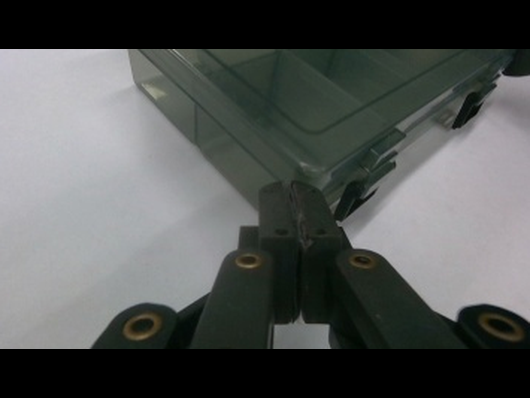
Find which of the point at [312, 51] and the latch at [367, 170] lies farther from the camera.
The point at [312, 51].
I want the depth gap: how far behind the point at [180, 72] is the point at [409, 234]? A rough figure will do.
2 cm.
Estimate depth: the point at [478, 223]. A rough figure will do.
16 cm.
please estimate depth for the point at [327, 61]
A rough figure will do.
18 cm.
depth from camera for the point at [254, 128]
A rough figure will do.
11 cm.
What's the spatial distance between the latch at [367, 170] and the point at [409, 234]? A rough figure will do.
5 cm.
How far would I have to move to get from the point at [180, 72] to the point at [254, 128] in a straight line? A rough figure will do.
5 cm.
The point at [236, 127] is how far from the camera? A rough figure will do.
12 cm.
